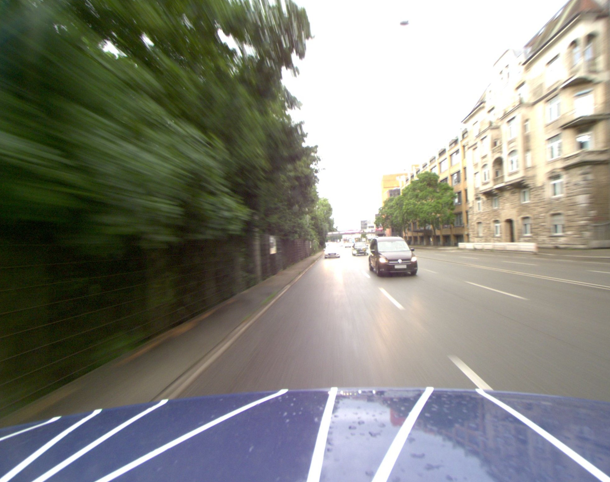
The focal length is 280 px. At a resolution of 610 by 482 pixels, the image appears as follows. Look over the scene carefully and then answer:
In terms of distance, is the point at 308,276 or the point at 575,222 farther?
the point at 575,222

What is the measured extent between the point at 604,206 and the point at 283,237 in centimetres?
2454

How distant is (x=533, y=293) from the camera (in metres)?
7.42

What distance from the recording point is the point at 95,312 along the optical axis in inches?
212

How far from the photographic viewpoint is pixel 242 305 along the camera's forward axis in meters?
7.59

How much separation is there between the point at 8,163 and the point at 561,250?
1201 inches

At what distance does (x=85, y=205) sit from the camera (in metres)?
3.06

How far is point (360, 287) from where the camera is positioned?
10318 mm

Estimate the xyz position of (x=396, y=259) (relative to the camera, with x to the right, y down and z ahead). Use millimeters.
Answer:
(4279, 850, 12613)

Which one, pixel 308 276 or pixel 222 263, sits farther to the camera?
pixel 308 276

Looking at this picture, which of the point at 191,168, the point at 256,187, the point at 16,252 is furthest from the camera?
the point at 256,187

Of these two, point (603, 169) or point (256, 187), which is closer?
point (256, 187)

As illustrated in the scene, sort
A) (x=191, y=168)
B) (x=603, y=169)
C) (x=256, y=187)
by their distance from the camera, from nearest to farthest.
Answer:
1. (x=191, y=168)
2. (x=256, y=187)
3. (x=603, y=169)

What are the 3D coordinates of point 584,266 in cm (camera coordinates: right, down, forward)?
(1334, 124, 1207)

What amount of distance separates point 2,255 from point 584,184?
98.6ft

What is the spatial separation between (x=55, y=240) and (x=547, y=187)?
1268 inches

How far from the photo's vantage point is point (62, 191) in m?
2.96

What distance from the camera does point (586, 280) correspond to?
8732mm

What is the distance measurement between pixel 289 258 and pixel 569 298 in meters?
14.3

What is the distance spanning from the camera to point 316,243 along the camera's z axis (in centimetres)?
4348

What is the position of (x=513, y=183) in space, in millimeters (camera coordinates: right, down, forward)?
(21410, -5909, 26961)

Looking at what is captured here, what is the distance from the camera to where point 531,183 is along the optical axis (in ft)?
82.1

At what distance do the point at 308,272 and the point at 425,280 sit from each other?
7.31 meters
